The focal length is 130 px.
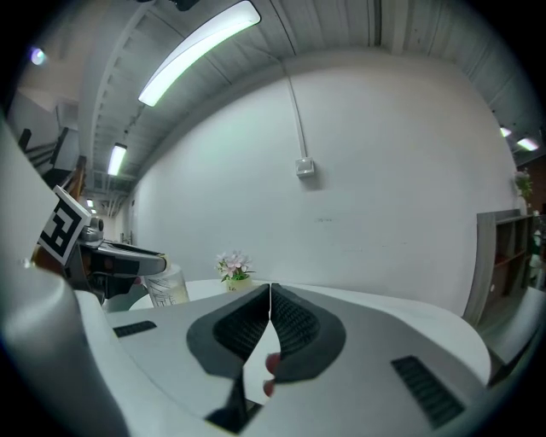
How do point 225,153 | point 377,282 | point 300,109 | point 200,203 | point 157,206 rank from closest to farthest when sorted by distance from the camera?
point 377,282 < point 300,109 < point 225,153 < point 200,203 < point 157,206

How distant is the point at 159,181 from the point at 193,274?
1300 millimetres

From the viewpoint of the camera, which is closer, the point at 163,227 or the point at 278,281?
the point at 278,281

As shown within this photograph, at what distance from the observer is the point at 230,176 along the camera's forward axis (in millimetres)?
792

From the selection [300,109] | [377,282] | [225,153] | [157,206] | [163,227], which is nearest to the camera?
[377,282]

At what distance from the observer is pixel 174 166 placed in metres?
1.153

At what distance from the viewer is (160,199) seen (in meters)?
1.258

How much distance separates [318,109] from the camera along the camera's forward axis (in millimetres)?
576

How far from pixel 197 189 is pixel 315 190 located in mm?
884

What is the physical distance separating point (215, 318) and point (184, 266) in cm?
124.0

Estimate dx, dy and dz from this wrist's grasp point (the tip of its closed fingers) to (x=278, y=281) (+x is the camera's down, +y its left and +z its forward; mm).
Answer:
(266, -33, 517)

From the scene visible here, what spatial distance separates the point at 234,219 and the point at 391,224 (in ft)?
2.633

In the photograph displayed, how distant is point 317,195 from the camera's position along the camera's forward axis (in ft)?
1.880

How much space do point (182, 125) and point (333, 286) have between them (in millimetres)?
2158

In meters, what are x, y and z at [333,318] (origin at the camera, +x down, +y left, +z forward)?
(0.057, -0.034, 0.058)

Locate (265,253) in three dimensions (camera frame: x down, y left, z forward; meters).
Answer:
(0.179, 0.041, 0.662)

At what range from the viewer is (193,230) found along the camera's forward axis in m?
0.928

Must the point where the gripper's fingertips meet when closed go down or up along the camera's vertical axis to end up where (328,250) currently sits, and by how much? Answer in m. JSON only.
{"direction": "down", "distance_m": 0.087}

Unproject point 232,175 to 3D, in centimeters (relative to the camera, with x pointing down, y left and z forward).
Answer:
(-28.0, 26.3, 78.5)

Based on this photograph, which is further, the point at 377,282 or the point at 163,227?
the point at 163,227

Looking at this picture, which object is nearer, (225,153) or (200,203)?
(225,153)

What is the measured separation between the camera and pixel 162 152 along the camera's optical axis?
1389mm

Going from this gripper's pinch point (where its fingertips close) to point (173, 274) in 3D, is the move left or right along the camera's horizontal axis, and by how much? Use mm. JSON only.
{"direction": "left", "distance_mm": 147}

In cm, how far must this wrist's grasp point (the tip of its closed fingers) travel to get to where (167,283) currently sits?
16.3

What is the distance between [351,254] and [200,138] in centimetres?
144.2

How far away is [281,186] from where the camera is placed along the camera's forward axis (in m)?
0.646

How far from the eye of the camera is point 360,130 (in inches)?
19.29
